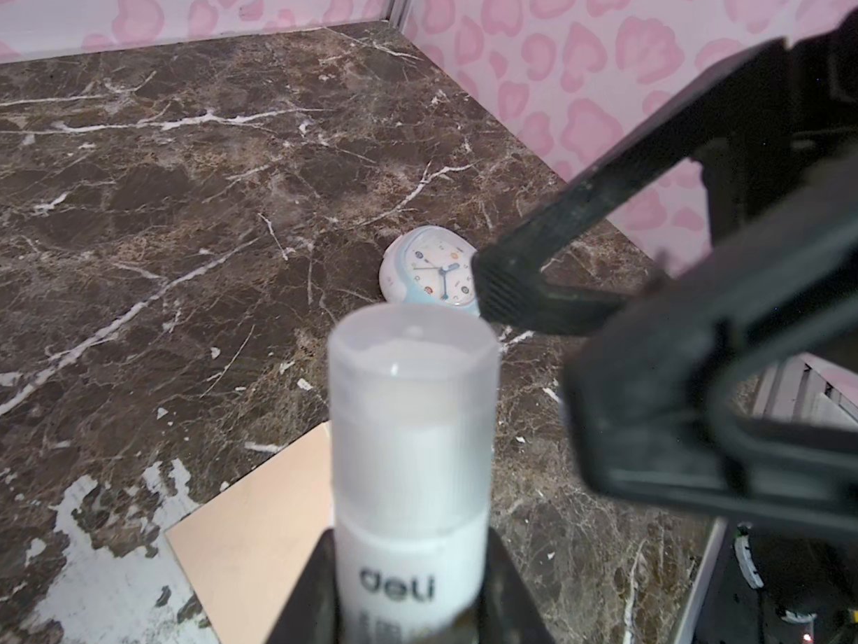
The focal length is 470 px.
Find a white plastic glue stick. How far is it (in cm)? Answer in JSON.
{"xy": [389, 421], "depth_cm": 6.2}
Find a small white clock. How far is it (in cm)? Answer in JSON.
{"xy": [426, 263], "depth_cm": 42.7}
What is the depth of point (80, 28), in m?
0.49
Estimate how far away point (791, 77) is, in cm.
10.0
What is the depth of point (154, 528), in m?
0.27
